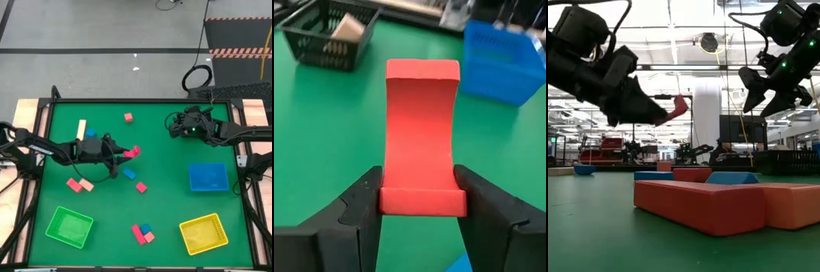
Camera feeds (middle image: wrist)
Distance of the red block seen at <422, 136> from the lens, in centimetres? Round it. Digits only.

11

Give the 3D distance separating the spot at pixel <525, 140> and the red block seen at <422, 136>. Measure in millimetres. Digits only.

244

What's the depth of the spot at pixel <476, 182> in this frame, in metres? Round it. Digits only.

0.09

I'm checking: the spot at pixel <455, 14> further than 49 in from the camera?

No

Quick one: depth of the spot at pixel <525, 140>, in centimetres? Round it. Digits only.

31

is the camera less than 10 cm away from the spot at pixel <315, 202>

No

